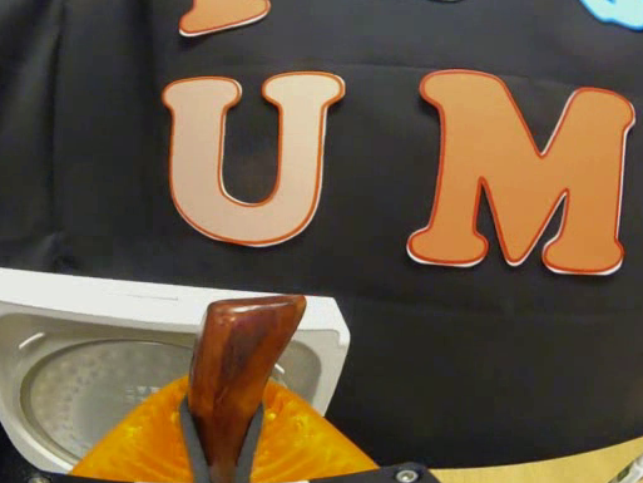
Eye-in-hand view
Distance from camera: which is greater, the spoon handle at pixel column 238, row 361 or point column 391, row 136? Answer in JSON. Answer: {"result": "point column 391, row 136"}
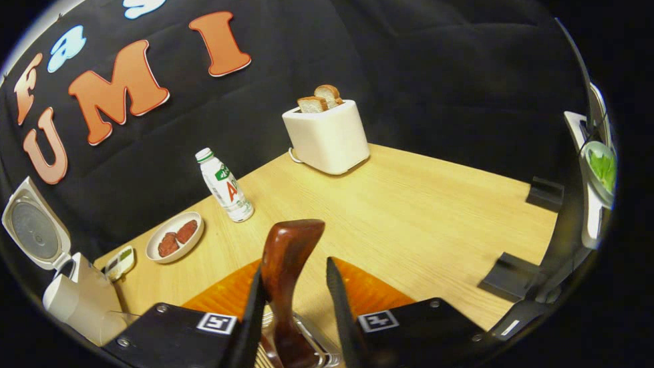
Distance from camera: which is greater, point column 133, row 144 or point column 166, row 250? Answer in JSON. Answer: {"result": "point column 133, row 144"}
